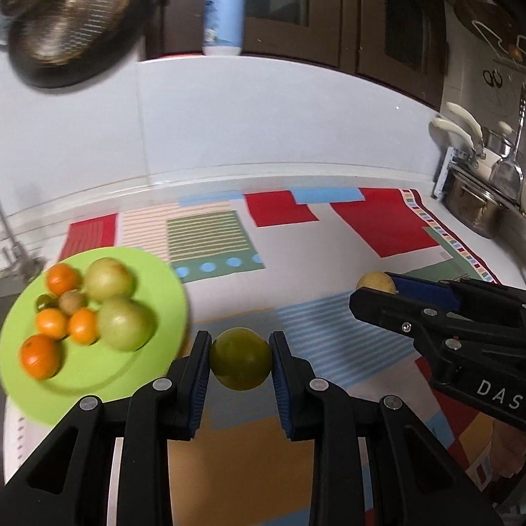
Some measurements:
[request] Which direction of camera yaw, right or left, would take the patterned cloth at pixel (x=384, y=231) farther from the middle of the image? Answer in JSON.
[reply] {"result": "left"}
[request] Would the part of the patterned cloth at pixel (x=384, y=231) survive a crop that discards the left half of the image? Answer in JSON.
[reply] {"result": "yes"}
